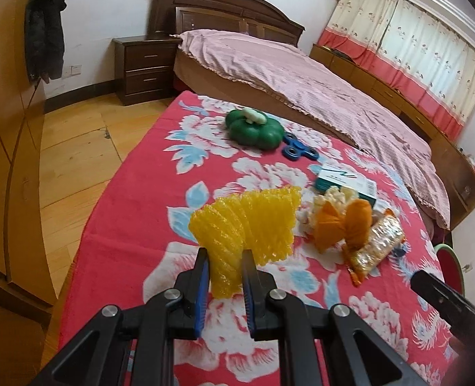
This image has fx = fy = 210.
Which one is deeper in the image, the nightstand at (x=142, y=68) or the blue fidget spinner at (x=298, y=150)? The nightstand.
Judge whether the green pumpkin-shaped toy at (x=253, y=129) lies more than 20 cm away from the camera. Yep.
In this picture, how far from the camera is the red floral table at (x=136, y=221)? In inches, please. 6.7 in.
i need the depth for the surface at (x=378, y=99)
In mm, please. 2216 mm.
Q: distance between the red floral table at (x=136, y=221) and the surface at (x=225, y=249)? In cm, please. 10.9 cm.
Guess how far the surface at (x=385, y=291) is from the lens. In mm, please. 185 mm.
